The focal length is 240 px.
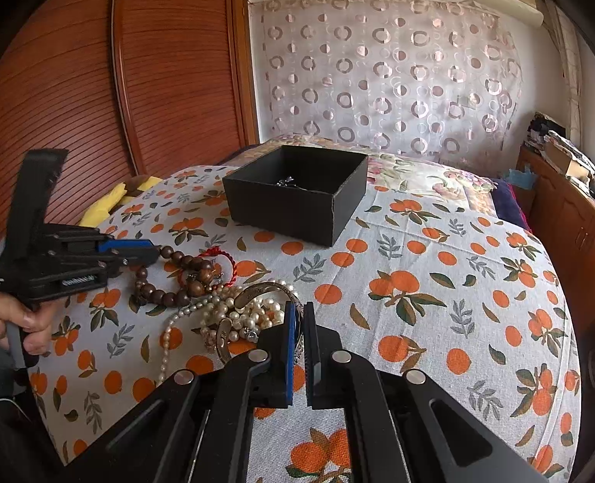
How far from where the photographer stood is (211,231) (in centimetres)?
26.2

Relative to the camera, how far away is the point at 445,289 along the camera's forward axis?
0.573 ft

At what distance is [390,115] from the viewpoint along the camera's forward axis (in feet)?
5.501

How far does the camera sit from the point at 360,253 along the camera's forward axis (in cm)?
21.7

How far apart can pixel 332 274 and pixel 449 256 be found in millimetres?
125

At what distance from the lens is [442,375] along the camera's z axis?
0.117 metres

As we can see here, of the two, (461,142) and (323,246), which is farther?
(461,142)

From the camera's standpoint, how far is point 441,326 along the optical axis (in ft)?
0.484

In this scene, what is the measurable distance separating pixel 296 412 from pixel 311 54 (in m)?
2.288

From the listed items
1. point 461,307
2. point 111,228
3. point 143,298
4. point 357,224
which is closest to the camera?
point 461,307

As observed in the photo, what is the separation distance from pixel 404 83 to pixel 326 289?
2.010 metres

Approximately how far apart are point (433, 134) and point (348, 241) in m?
1.962

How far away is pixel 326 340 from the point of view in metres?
0.089

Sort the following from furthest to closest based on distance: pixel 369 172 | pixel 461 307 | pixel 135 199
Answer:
pixel 369 172 > pixel 135 199 > pixel 461 307

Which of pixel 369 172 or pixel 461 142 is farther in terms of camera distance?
pixel 461 142

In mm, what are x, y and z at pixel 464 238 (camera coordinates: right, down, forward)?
(193, -6, 226)

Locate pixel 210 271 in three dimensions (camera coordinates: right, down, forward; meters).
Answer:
(-0.076, 0.025, 0.196)

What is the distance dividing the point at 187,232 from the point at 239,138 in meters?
1.234

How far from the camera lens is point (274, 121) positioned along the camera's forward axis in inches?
84.47

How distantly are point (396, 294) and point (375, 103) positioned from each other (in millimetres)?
2005

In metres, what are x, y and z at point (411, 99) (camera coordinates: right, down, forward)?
(0.920, -1.162, 1.513)

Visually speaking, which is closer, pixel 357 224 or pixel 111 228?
pixel 357 224

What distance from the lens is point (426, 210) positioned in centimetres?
27.3
